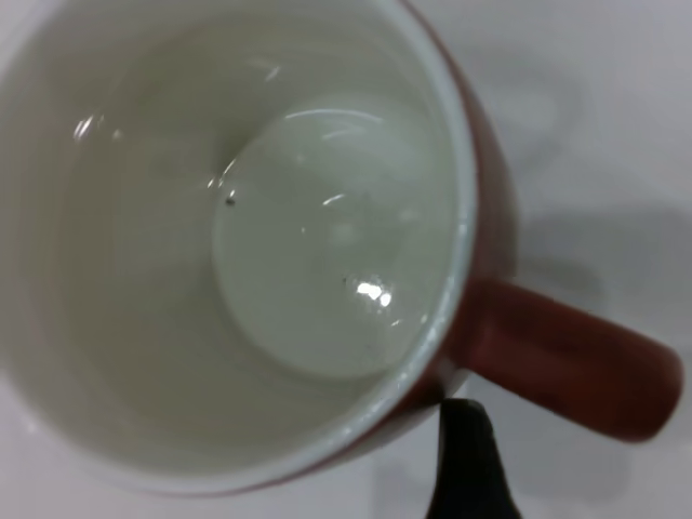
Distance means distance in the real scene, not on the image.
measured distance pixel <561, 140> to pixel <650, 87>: 2 cm
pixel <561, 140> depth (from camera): 15 cm
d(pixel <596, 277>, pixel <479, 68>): 6 cm
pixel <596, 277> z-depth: 15 cm
